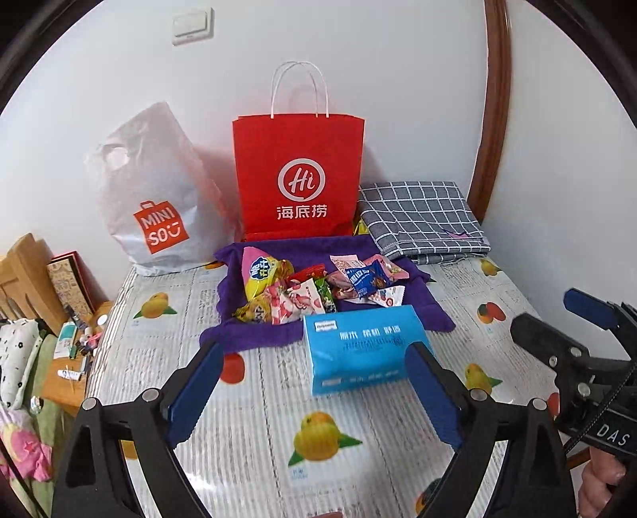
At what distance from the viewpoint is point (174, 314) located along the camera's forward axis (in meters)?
0.364

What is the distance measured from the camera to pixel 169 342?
1.064ft

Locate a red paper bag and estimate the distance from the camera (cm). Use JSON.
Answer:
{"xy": [299, 175], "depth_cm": 40.6}

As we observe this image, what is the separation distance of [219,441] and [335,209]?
434mm

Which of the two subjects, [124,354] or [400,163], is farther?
[400,163]

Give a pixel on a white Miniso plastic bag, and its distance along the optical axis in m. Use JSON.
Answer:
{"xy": [159, 199], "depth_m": 0.331}

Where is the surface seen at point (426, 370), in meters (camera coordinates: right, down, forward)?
(0.045, 0.038, 0.086)

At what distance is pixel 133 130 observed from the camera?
0.224 m

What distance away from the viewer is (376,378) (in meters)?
0.279

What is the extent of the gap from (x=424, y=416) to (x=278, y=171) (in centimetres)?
43.8

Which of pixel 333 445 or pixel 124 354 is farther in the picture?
pixel 124 354

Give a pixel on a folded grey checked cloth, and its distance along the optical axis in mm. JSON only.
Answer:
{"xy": [421, 219], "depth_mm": 529}

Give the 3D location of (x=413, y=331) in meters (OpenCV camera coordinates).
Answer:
(0.128, 0.070, 0.291)

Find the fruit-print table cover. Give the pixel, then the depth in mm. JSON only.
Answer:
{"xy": [318, 438], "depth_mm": 239}

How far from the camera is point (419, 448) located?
220 millimetres

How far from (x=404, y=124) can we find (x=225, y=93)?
42.4 centimetres

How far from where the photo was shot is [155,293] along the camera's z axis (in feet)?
1.302

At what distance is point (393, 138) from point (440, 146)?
15.6cm

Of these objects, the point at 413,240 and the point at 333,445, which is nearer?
the point at 333,445

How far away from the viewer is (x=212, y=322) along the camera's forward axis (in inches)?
14.17

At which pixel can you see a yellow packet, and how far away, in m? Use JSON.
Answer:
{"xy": [261, 274], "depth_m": 0.369}

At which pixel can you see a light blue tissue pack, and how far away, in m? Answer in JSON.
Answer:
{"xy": [358, 351], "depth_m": 0.269}

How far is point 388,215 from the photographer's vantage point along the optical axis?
20.44 inches
